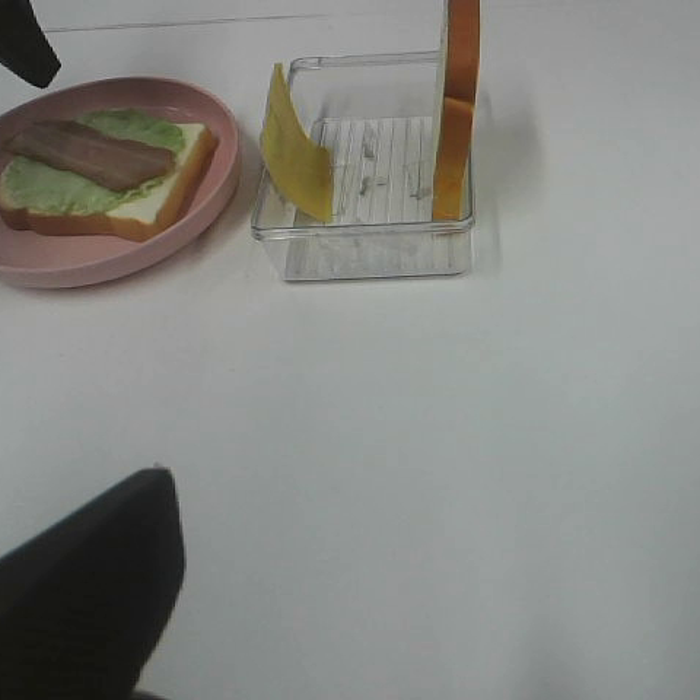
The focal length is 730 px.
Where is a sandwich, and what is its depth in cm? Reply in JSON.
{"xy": [108, 171], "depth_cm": 49.5}
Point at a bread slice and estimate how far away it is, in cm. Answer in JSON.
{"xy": [143, 218], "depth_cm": 47.7}
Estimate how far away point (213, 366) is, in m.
0.426
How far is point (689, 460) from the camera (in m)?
0.368
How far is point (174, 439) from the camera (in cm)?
39.5
